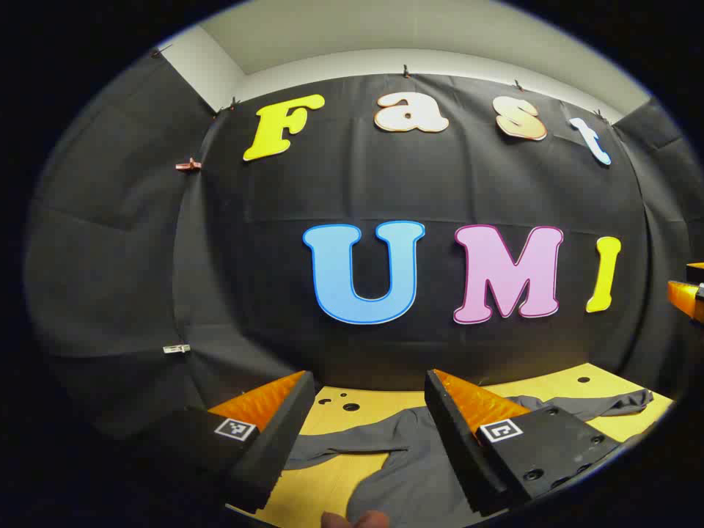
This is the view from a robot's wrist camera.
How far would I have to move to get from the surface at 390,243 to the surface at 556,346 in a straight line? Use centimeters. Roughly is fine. 69 centimeters.
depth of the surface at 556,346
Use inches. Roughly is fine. 20 inches.
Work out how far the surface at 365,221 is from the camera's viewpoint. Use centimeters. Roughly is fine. 62 centimeters.
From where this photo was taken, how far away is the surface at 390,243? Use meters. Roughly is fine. 0.61 meters.
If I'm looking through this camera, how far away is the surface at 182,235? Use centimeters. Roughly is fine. 65 centimeters.
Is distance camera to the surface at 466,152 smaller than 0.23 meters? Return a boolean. False
